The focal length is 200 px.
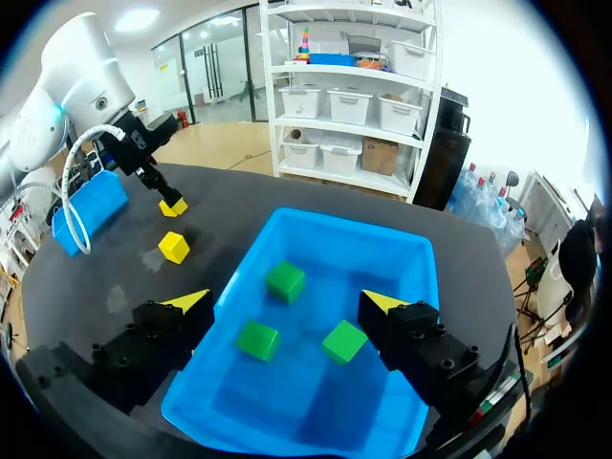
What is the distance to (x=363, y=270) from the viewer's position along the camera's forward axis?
0.223 meters

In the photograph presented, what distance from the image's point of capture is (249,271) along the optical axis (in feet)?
0.553

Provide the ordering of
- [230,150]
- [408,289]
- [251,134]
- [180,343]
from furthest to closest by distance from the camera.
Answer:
[251,134] → [230,150] → [408,289] → [180,343]

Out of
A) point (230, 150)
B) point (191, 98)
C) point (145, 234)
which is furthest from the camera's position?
point (191, 98)

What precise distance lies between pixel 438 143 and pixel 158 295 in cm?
154.1

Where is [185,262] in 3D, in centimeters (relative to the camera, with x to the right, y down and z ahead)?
(-15.3, 5.5, 25.3)

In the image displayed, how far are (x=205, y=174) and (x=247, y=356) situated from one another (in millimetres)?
397

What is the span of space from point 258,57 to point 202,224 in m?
3.199

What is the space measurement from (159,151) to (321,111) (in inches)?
104.80

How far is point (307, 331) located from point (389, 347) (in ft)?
0.424

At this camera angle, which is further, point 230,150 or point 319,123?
point 230,150

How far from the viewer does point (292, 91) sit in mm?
1150

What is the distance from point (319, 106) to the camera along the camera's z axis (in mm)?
1268

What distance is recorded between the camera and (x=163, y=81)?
254.0 cm

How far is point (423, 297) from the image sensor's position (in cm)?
14.5

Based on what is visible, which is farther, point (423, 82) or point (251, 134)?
point (251, 134)

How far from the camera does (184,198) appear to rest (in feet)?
1.200

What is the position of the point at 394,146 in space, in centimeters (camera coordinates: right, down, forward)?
(71.7, -54.6, 124.3)

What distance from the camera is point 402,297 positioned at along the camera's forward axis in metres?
0.191

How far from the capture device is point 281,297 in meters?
0.200

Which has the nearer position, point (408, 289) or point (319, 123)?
point (408, 289)

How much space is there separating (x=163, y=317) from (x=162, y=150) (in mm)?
3420

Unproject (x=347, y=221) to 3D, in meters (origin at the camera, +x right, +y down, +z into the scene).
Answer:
(0.054, -0.002, 0.198)
